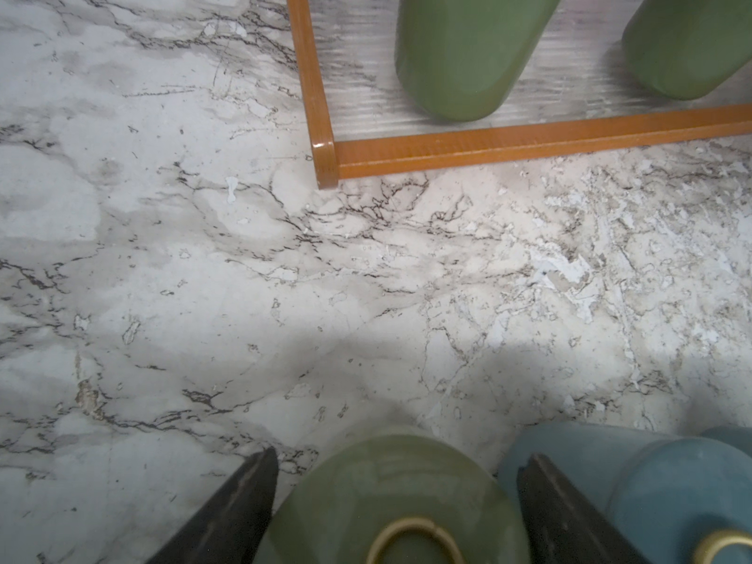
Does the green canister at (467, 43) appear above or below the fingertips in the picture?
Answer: above
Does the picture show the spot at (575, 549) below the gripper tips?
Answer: yes
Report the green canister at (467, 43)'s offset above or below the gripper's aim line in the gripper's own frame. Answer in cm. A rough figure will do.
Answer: up by 12 cm
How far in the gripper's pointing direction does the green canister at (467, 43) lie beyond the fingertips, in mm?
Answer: 112 mm
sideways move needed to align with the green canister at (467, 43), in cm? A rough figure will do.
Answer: right by 3 cm
